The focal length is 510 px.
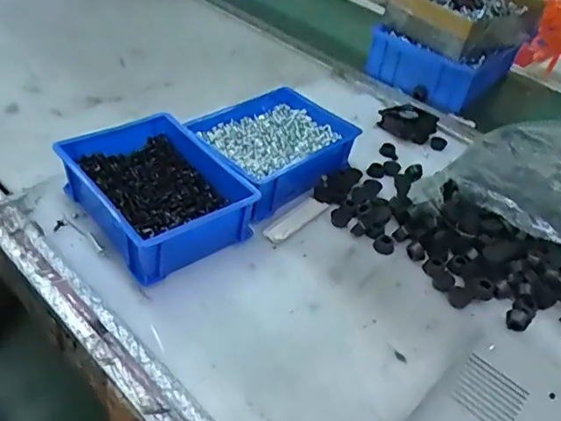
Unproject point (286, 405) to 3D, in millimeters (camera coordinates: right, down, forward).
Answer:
(5, 168, 440)

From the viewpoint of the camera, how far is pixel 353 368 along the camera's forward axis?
18.78 inches

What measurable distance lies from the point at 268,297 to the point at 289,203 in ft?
0.523

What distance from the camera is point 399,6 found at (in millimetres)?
878

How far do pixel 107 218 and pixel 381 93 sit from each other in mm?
567

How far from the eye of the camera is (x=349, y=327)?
0.511 m

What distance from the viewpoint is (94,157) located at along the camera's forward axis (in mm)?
588

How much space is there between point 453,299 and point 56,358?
3.494 ft

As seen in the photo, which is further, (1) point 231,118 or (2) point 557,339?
(1) point 231,118

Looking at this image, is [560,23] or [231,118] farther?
[560,23]

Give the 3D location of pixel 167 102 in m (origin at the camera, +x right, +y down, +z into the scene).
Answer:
(-0.202, -0.192, 0.921)

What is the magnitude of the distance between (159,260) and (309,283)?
159 millimetres

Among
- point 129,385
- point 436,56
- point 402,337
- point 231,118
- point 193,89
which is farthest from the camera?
point 193,89

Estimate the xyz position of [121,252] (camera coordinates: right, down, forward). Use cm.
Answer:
(-16.2, 4.3, 52.7)

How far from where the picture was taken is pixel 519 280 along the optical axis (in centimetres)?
55.6

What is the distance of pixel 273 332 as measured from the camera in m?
0.495

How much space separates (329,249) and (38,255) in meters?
0.308

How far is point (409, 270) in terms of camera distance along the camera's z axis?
0.576 metres

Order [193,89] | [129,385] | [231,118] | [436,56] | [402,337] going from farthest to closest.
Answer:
1. [193,89]
2. [436,56]
3. [231,118]
4. [402,337]
5. [129,385]

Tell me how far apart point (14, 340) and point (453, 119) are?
1.096 metres

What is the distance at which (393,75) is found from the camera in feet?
3.081

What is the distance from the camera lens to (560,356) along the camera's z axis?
508 millimetres

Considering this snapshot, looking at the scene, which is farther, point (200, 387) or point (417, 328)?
point (417, 328)
